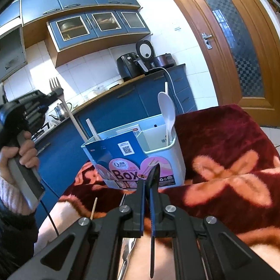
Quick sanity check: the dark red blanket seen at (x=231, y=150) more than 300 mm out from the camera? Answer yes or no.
No.
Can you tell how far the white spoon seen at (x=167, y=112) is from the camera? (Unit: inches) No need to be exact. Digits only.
8
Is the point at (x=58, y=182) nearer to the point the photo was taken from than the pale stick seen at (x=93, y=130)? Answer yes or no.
No.
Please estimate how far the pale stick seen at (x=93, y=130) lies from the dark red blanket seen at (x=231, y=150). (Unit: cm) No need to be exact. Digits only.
31
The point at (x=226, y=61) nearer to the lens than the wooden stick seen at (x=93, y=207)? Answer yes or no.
No.
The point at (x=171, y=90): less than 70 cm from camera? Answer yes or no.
No.
